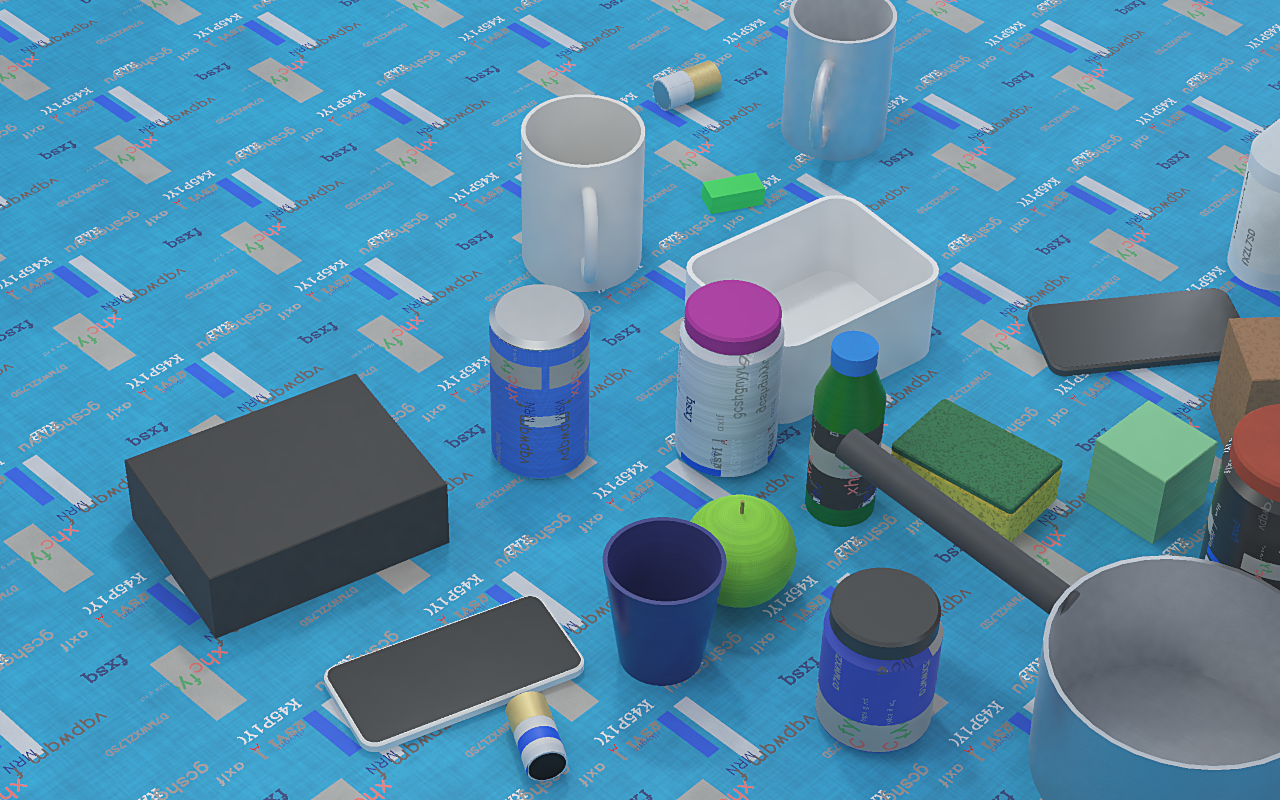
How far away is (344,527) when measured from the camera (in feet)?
5.52

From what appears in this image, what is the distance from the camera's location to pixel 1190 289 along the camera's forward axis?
1964 mm

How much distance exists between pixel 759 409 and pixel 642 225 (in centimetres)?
25.0

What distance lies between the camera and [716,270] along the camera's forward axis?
1888 mm

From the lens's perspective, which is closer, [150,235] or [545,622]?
[545,622]

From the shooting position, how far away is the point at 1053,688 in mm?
1540

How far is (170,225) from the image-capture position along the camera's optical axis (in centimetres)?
199.3

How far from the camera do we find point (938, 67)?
217.2 centimetres

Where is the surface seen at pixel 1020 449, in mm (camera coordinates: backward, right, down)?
(-1776, 253, 33)

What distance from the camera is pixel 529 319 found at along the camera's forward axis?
1731 mm

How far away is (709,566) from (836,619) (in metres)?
0.11

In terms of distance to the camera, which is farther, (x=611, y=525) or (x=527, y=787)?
(x=611, y=525)

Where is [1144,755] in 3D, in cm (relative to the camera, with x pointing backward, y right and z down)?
(-149.9, 28.4, 20.0)

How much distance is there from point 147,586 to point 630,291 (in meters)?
0.44

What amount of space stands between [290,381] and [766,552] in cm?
39.3

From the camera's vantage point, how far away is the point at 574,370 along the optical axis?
173.9 centimetres

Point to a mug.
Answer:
(582, 202)

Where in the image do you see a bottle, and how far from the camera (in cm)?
(836,417), 170.6 cm

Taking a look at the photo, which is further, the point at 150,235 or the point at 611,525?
the point at 150,235
